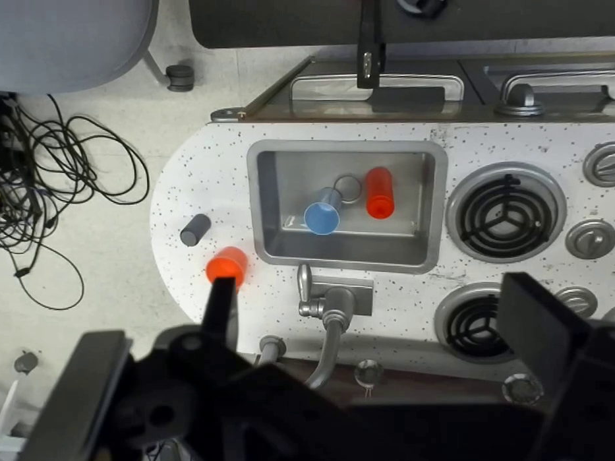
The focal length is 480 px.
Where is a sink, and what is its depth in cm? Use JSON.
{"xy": [354, 248], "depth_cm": 66.6}
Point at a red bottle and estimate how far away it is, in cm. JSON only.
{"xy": [379, 190], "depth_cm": 59.0}
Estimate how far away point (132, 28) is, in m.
0.703
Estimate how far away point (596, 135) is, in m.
0.509
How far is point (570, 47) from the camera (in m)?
0.915
